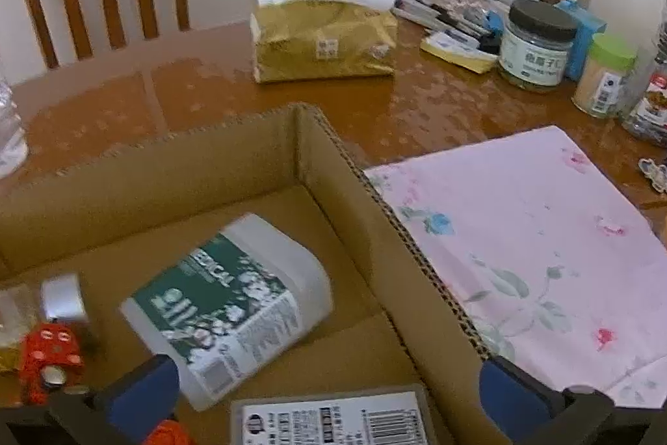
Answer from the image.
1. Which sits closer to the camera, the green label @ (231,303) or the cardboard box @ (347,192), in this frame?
The green label
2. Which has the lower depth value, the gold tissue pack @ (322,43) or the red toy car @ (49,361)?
The red toy car
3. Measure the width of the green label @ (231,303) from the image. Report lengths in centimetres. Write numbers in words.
Five centimetres
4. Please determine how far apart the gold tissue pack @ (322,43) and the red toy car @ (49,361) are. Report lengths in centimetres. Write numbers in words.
Thirty-four centimetres
